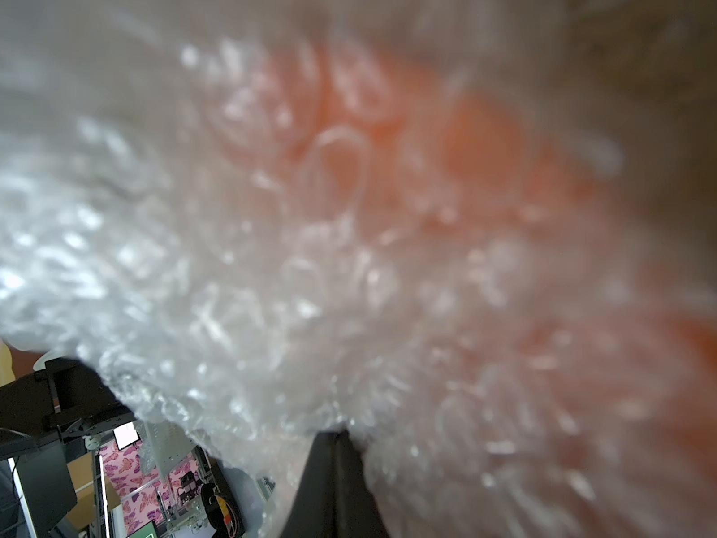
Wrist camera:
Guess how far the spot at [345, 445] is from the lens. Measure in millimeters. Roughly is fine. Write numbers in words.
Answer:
eighty-one millimetres
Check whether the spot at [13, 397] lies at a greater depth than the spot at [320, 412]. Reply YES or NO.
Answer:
YES
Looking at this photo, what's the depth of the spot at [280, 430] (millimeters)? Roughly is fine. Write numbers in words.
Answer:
ninety-four millimetres
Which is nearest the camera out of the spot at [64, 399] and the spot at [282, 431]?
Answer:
the spot at [282, 431]
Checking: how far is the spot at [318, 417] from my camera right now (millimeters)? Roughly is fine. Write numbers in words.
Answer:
eighty-seven millimetres
